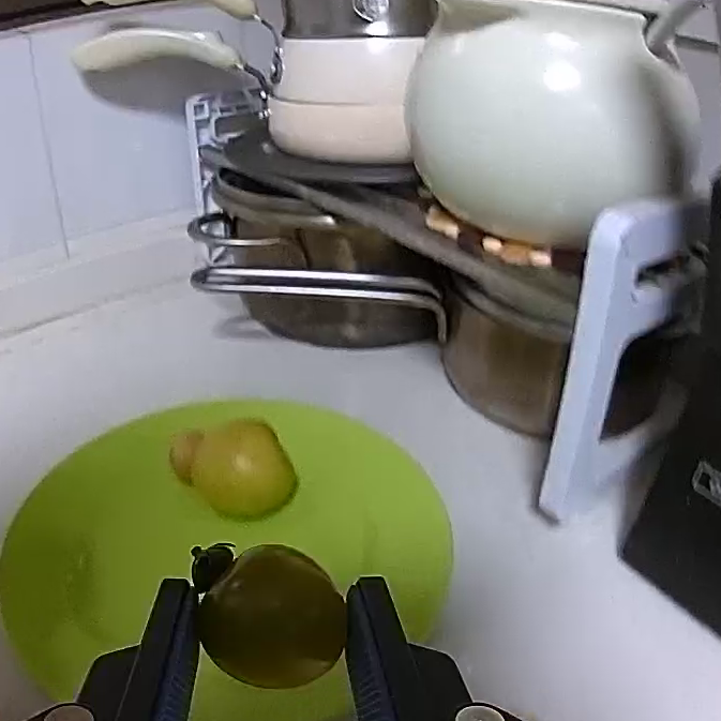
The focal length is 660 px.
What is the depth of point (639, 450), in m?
0.325
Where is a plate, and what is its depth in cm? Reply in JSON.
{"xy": [109, 521], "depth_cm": 33.9}
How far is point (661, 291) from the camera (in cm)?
25.4
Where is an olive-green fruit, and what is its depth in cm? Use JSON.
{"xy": [270, 621], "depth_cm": 11.1}
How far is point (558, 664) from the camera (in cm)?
25.5
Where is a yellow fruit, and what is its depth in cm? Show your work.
Location: (240, 467)
Edges: (217, 426), (262, 516)
Apparent size = √((262 - 217)² + (516 - 426)²) = 101 px
Real size ≈ 4.9 cm
Distance = focal length × real size / apparent size = 660 × 4.9 / 101 = 32.0 cm
